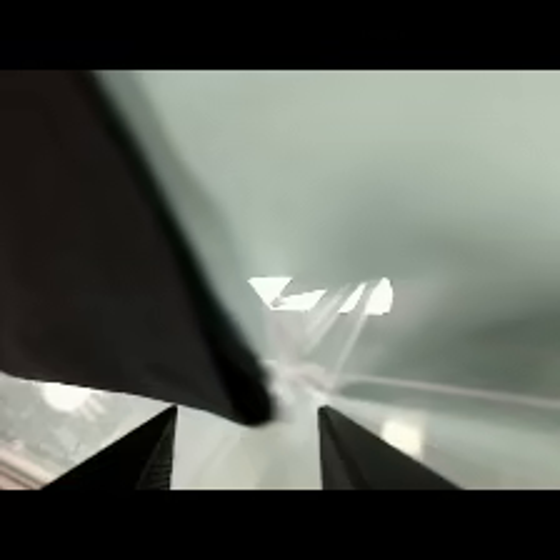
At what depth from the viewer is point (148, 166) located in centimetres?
16.4

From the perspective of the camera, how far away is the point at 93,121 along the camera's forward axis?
161 millimetres

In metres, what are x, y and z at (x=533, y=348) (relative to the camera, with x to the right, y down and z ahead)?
(0.063, 0.008, 0.124)

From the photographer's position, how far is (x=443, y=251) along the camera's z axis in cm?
12.4

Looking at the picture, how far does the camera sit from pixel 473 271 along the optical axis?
0.122 m

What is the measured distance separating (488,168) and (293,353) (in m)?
0.084

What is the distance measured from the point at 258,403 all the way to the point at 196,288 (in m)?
0.051

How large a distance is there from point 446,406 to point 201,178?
8.9cm

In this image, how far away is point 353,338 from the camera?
6.15 inches

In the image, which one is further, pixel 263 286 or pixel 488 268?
pixel 263 286

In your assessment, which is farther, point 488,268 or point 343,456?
point 343,456

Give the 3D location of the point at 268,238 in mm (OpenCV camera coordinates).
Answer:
(7, -19, 154)

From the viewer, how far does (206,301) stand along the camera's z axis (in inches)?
7.30

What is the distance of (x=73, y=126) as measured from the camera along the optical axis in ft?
0.546

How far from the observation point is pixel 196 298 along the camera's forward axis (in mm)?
189

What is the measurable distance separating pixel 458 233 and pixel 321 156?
0.035 meters

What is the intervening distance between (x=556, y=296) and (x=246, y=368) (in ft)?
0.343

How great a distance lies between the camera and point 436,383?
14.8cm

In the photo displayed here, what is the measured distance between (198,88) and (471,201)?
2.71 inches

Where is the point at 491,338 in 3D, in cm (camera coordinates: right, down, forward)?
(5.6, 0.6, 12.9)
